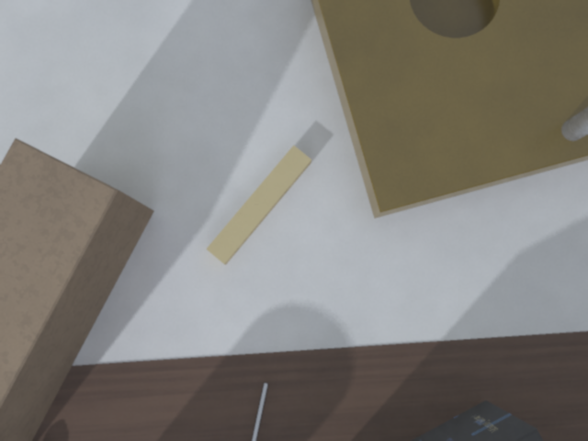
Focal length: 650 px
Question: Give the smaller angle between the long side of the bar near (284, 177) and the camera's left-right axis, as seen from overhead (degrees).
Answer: 50

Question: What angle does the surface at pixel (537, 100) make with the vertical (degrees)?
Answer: 90

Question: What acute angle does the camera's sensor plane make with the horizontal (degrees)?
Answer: 7

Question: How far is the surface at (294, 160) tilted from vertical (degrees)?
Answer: 90

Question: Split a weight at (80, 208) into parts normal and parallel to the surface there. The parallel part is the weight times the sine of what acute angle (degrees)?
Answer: 0

